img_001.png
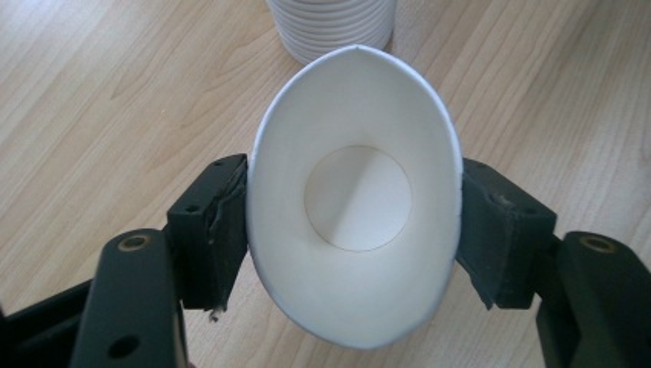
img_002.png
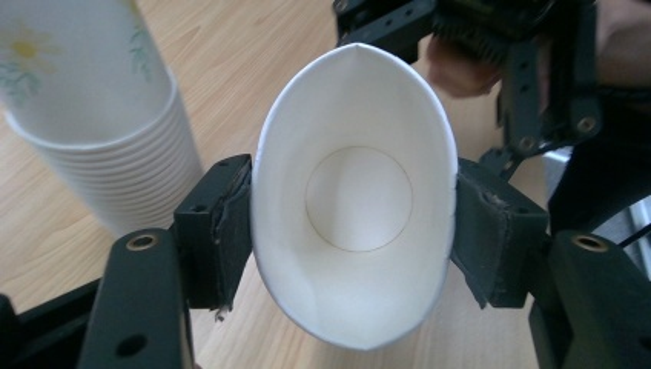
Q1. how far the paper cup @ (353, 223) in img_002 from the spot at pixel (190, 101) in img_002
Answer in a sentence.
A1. It comes to 9.1 inches.

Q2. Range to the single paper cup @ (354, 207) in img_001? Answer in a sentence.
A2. The single paper cup @ (354, 207) in img_001 sits about 6.2 inches away.

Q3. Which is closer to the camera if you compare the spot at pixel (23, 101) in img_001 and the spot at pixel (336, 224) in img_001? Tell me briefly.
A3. The spot at pixel (336, 224) in img_001, it seems.

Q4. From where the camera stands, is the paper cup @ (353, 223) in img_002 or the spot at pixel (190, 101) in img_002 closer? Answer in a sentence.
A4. That would be the paper cup @ (353, 223) in img_002.

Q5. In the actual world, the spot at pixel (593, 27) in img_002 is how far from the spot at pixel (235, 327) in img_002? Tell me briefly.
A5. approx 9.2 inches

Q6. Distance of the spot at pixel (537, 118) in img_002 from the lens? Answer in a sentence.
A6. It's roughly 5.5 inches from the lens.

